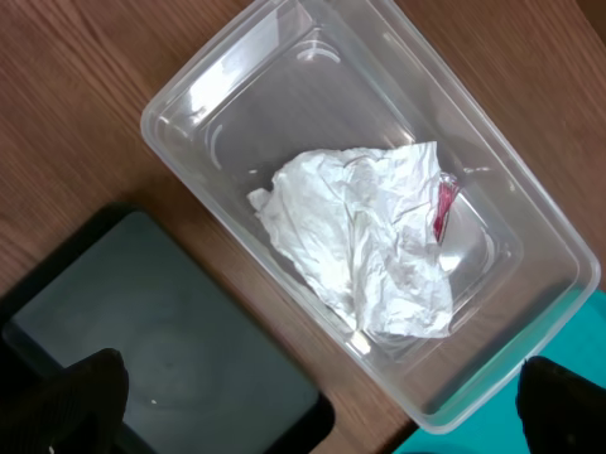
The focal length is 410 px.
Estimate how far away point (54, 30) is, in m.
0.34
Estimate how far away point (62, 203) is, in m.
0.35
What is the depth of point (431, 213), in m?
0.36
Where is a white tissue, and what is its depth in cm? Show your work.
Pixel: (346, 209)
Edge pixels: (341, 152), (357, 327)
Span in the image = √((357 - 341)² + (327 - 152)²) = 176 px
Physical span ≈ 14.3 cm
Depth = focal length × physical span / span in the image = 410 × 14.3 / 176 = 33.3 cm
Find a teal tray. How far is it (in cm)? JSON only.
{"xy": [599, 347], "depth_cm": 43.8}
